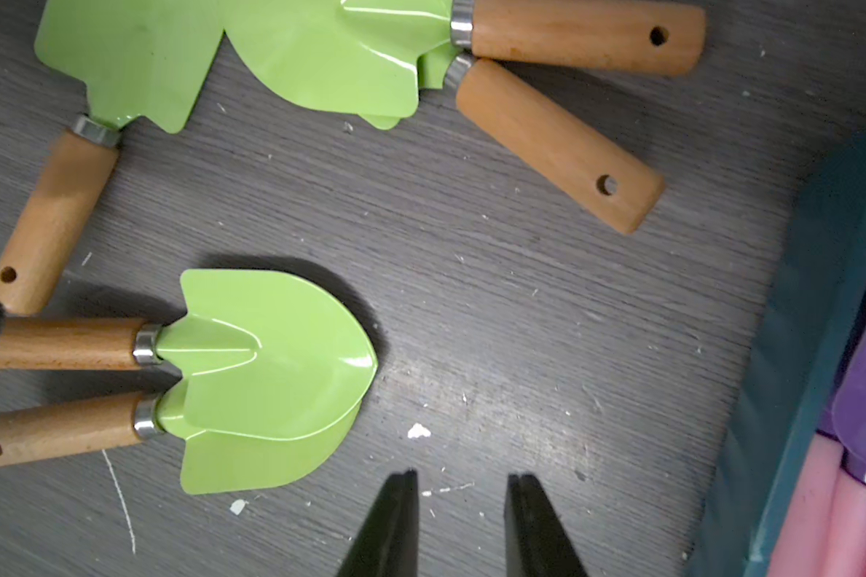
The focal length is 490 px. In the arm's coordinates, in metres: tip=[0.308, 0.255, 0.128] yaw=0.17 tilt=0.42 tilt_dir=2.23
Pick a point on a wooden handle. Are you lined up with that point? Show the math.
Wooden handle: at (609, 182)
Spot straight below the gripper: (530, 319)
Offset right in the picture ≈ 0.029 m
Offset up in the picture ≈ 0.055 m
Picture right, in the arm's axes = (cos(yaw), sin(yaw)) = (cos(0.17), sin(0.17)) = (0.986, 0.169)
Picture up, in the arm's axes = (-sin(yaw), cos(yaw)) = (-0.169, 0.986)
Move = offset right · picture right + offset up · picture up = 0.029 · (0.986, 0.169) + 0.055 · (-0.169, 0.986) = (0.019, 0.059) m
New position = tip + move = (0.308, 0.255) + (0.019, 0.059) = (0.327, 0.314) m
Length of the move = √(0.019² + 0.059²) = 0.062 m
Lined up (within 0.02 m)? 0.062 ≥ 0.02, so no
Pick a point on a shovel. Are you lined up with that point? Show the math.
Shovel: at (129, 24)
Spot straight below the gripper: (530, 319)
Offset right in the picture ≈ -0.179 m
Offset up in the picture ≈ 0.118 m
Picture right, in the arm's axes = (cos(yaw), sin(yaw)) = (cos(0.17), sin(0.17)) = (0.986, 0.169)
Picture up, in the arm's axes = (-sin(yaw), cos(yaw)) = (-0.169, 0.986)
Move = offset right · picture right + offset up · picture up = -0.179 · (0.986, 0.169) + 0.118 · (-0.169, 0.986) = (-0.196, 0.086) m
New position = tip + move = (0.308, 0.255) + (-0.196, 0.086) = (0.112, 0.341) m
Length of the move = √((-0.196)² + 0.086²) = 0.214 m
Lined up (within 0.02 m)? 0.214 ≥ 0.02, so no
